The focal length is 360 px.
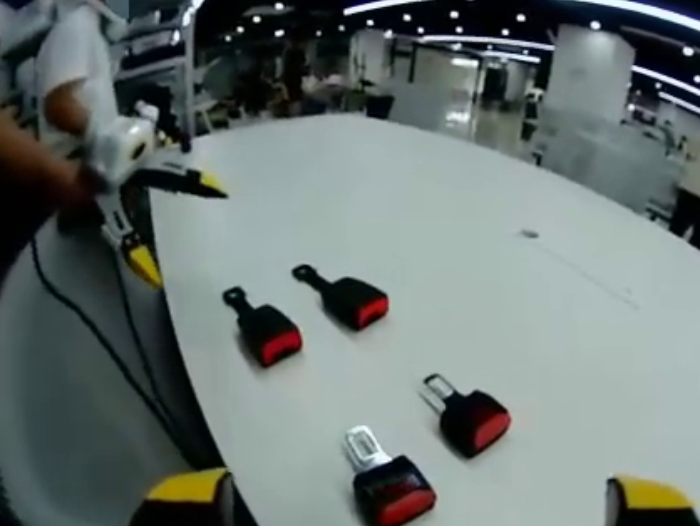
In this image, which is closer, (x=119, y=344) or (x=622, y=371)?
(x=622, y=371)

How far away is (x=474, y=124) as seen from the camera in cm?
419.7

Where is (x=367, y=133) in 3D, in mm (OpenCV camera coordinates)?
(58, -542, 1406)

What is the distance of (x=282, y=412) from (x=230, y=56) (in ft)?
17.91

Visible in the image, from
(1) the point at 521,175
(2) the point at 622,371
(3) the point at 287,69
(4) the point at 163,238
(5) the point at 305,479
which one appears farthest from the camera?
(3) the point at 287,69

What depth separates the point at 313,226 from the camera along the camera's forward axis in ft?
2.02

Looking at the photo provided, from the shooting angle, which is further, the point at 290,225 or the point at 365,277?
the point at 290,225

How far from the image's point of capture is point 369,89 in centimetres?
466.4

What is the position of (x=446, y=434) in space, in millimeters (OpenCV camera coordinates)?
(79, 142, 263)

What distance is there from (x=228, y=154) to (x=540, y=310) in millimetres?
1097

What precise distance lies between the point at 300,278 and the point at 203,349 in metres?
0.16

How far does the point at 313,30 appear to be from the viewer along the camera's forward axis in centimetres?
474.4

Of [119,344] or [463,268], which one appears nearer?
[119,344]

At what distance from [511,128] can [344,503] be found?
4.73 m

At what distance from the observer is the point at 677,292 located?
1.514 feet

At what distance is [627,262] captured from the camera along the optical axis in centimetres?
54.3

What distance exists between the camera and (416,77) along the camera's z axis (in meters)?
4.55

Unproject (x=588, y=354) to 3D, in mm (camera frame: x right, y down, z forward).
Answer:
(282, 100, 341)

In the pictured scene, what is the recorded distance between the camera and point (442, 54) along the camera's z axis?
4.22 metres

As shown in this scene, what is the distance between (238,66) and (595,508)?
18.440 ft

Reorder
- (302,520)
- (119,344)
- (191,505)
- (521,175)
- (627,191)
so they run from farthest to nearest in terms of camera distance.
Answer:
(627,191)
(521,175)
(119,344)
(302,520)
(191,505)

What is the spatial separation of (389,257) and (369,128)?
3.761 feet

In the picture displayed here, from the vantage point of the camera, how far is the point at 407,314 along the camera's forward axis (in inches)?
16.13
